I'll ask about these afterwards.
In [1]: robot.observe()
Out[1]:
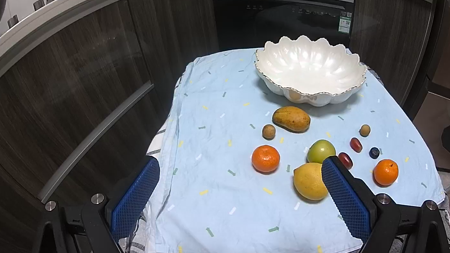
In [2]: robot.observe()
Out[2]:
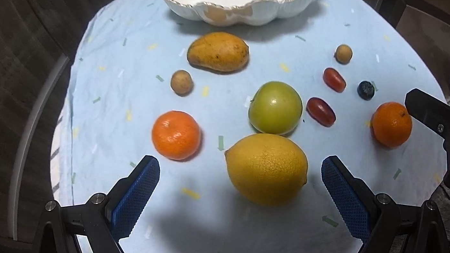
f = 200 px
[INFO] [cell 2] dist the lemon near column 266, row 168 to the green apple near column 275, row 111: 49 mm.
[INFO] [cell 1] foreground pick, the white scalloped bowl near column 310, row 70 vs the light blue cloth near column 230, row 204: The light blue cloth.
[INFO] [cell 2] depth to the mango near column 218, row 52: 209 mm.
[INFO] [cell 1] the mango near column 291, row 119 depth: 364 mm.
